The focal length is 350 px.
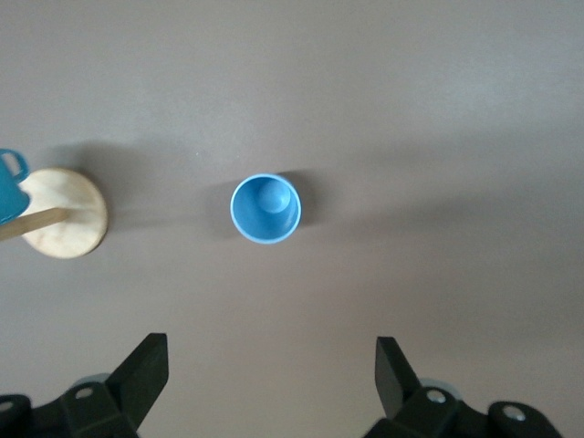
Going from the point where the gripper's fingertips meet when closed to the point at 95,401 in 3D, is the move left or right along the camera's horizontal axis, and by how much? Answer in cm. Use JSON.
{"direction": "left", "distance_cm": 4.7}

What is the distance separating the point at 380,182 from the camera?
488 mm

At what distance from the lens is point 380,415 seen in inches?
22.66

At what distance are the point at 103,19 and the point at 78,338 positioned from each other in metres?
0.467

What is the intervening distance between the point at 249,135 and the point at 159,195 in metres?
0.154

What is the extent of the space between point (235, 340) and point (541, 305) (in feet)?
1.524

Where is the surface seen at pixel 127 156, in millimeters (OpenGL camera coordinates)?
(-232, 92, -488)

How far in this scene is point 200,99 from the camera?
46.8cm

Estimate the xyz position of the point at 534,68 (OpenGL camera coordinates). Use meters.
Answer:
(0.308, 0.198, -0.450)

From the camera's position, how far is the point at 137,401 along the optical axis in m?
0.123

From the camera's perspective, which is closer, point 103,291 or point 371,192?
point 371,192

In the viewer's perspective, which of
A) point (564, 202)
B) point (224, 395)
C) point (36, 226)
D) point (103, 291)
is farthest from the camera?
point (224, 395)

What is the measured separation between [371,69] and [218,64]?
199mm

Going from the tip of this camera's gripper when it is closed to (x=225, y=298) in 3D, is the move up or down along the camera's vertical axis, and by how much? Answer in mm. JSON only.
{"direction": "down", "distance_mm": 52}

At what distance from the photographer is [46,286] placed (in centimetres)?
53.5

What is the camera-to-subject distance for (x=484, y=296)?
52.2 cm

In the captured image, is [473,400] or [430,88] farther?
[473,400]

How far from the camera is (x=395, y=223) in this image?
1.641ft

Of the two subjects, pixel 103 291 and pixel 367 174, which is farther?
pixel 103 291

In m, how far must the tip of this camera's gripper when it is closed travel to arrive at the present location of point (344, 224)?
0.353

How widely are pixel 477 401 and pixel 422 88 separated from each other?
0.492 metres

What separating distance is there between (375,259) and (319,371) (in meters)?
0.203

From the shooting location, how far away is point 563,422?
0.568 meters

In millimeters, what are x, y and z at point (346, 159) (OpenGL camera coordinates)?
(70, 87, -482)

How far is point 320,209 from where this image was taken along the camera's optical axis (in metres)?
0.499

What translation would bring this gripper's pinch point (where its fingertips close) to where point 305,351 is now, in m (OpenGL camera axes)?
(0.026, -0.138, -0.386)

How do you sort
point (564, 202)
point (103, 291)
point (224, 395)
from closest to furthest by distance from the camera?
point (564, 202) < point (103, 291) < point (224, 395)
